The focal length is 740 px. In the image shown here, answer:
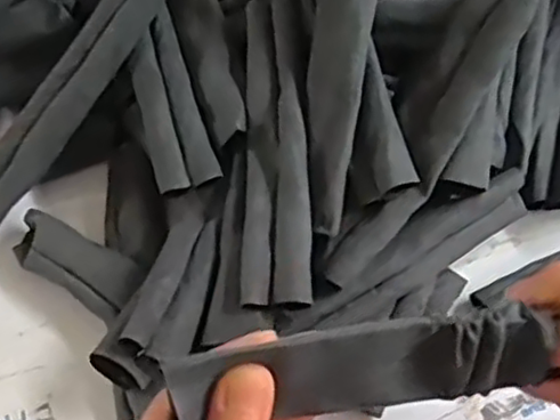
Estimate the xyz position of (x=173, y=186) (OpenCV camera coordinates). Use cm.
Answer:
(-5.9, -1.3, 41.1)

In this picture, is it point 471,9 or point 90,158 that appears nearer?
point 471,9

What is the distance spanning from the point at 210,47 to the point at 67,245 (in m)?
0.145

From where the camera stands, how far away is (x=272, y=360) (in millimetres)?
262

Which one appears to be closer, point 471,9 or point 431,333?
point 431,333

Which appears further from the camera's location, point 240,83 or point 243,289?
point 240,83

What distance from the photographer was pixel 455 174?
401 millimetres

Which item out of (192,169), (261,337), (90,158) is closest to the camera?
(261,337)

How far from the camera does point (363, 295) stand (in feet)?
1.287

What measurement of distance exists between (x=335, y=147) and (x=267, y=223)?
0.182 ft

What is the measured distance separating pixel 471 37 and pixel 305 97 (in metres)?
0.095

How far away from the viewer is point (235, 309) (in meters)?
0.376

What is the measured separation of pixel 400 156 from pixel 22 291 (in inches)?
9.38

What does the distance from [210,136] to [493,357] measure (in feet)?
0.704

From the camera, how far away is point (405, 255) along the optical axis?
0.398 metres

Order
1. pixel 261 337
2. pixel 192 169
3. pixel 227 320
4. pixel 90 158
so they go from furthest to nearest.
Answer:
pixel 90 158
pixel 192 169
pixel 227 320
pixel 261 337

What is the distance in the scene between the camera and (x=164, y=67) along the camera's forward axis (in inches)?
17.31

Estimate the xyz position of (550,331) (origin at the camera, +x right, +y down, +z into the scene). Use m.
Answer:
(0.101, 0.045, 0.272)

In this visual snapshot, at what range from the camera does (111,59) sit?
44.5cm

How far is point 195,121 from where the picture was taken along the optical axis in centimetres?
42.6

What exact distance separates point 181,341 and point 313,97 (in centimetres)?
14.9

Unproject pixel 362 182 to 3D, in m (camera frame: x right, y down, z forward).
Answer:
(0.044, -0.015, 0.397)

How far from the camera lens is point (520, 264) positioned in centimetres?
43.5
